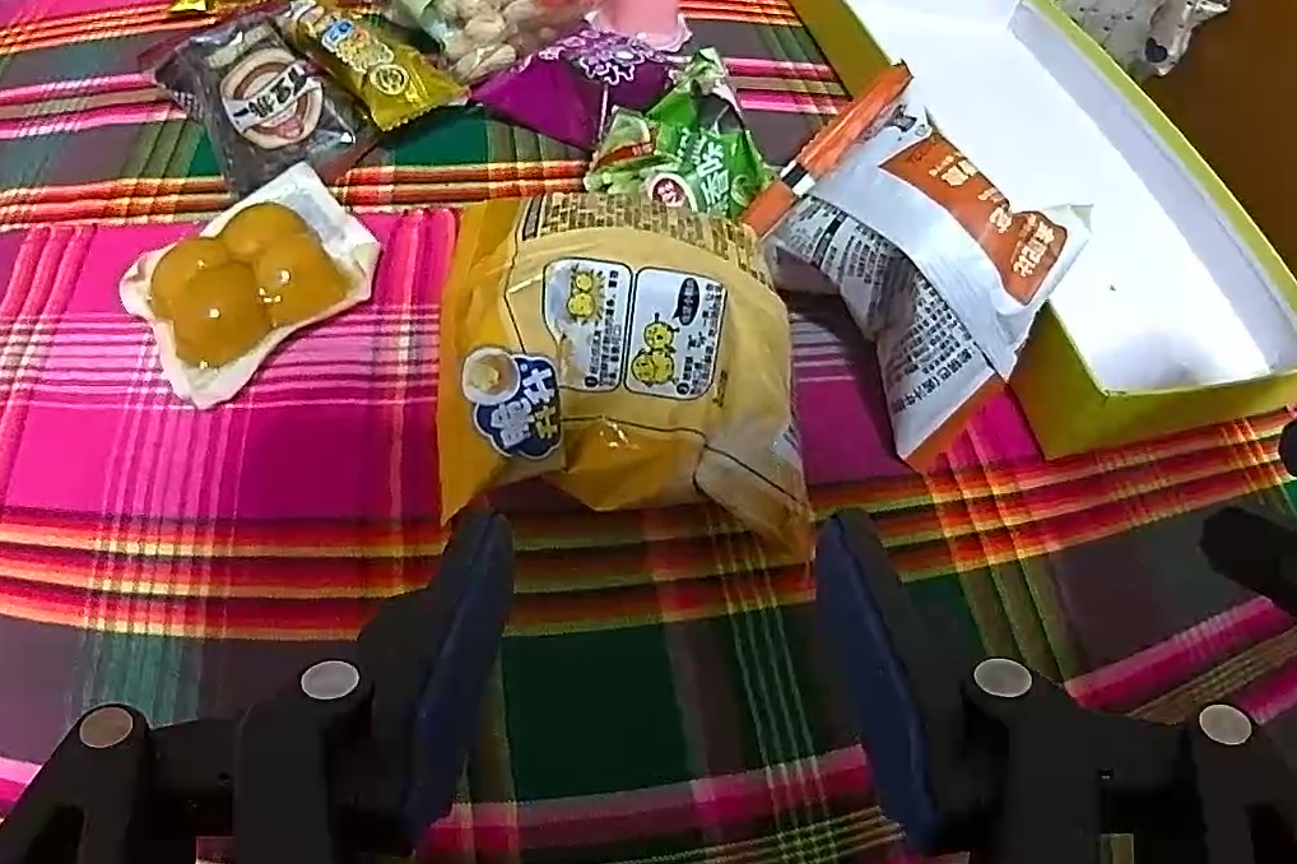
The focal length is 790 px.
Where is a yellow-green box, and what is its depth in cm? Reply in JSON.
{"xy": [984, 40], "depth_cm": 38.8}
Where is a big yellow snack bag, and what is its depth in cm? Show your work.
Position in the image: (616, 339)
Edges: (441, 346), (788, 386)
Apparent size = √((788 - 441)² + (386 - 346)²) = 349 px
Physical size ≈ 7.4 cm
Depth = focal length × physical size / apparent size = 790 × 7.4 / 349 = 16.8 cm
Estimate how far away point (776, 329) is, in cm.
17.3
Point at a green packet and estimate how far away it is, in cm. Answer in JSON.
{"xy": [695, 154], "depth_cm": 22.6}
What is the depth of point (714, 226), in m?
0.19
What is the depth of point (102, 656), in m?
0.14
